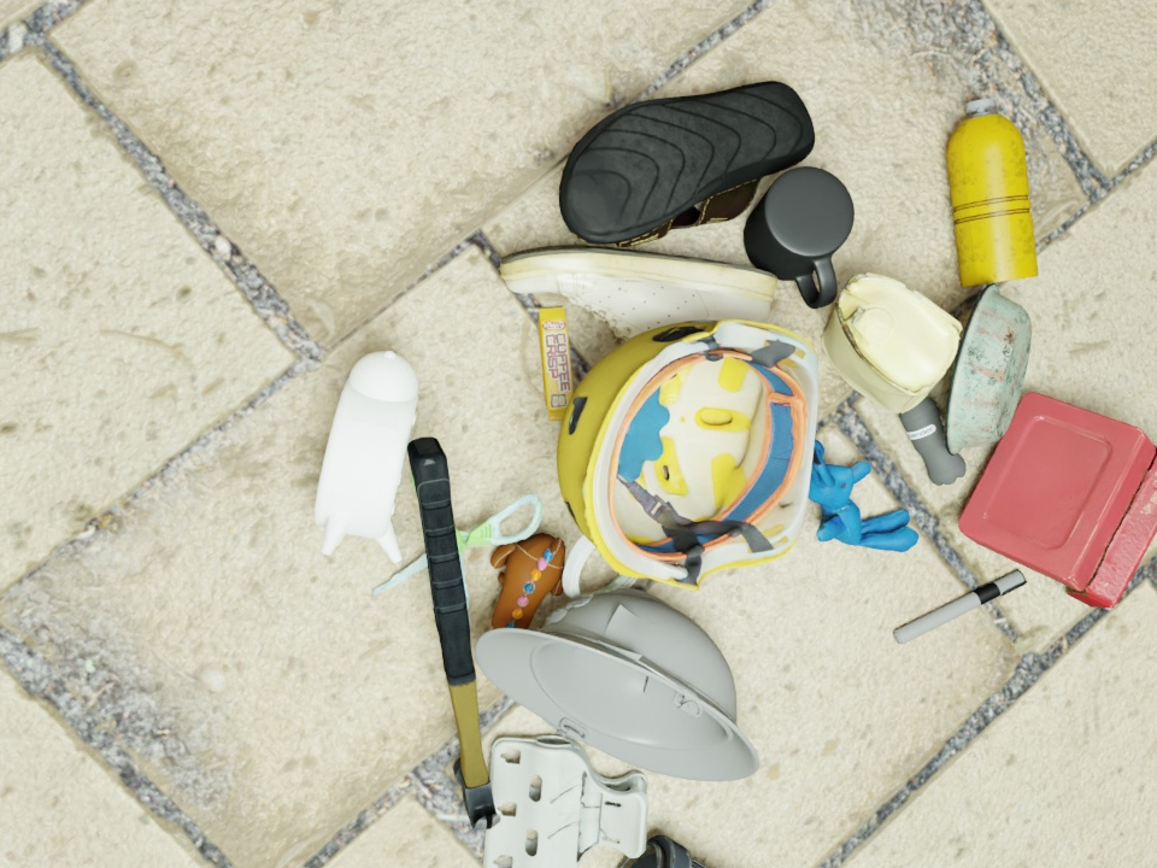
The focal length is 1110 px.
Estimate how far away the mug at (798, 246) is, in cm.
96.1
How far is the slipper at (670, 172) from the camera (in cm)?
94.8
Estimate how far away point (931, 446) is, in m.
1.01
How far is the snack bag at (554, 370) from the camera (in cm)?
96.4
